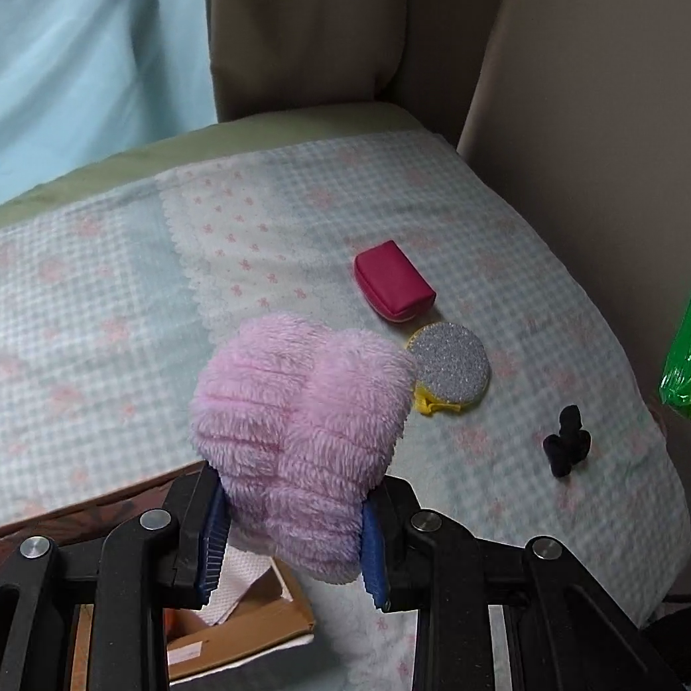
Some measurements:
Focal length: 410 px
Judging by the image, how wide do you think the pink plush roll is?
4.8 centimeters.
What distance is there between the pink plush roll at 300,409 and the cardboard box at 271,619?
30.6 centimeters.
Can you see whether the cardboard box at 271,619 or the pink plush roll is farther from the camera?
The cardboard box.
